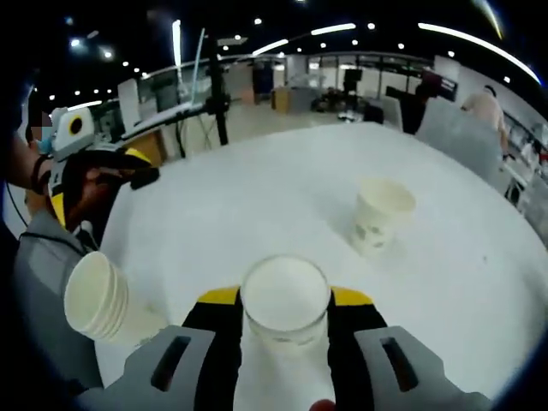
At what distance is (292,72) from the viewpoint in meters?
4.671

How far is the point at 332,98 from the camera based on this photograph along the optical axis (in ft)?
15.501

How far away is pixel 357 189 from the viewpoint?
1.097 ft

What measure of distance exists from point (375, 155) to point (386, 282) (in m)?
0.414

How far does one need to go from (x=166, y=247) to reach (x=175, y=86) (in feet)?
22.829

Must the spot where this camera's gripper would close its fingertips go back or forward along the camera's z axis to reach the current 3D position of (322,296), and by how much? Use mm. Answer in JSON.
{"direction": "back", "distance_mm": 35}

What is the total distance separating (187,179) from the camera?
0.386 metres

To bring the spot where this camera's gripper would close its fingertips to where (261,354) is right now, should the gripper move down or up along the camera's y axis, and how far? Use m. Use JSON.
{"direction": "down", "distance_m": 0.081}

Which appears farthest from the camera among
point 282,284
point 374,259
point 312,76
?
point 312,76

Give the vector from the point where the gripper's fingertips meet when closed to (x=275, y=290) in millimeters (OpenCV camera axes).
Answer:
(-16, -9, -33)

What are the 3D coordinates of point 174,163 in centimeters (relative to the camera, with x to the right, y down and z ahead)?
(-33.4, -14.0, 47.6)

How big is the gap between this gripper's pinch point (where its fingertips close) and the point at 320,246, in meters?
0.112

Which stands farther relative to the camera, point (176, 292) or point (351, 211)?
point (351, 211)

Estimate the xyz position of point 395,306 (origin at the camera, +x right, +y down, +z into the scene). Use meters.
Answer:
(0.126, 0.110, 0.155)

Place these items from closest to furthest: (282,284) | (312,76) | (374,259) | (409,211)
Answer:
(282,284) → (409,211) → (374,259) → (312,76)

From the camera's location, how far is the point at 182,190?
34.9 centimetres

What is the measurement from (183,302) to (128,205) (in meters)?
0.311

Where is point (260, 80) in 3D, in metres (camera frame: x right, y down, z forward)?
(-0.744, -4.248, 4.943)

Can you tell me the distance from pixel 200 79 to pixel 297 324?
6936 millimetres

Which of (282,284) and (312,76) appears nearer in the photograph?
(282,284)

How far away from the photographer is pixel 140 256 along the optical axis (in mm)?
211

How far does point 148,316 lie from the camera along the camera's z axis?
0.143 metres

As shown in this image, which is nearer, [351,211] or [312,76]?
[351,211]

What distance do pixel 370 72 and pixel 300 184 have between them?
6192mm

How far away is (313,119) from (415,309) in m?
4.774

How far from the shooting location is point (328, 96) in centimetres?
472.0

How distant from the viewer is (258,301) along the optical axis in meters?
0.089
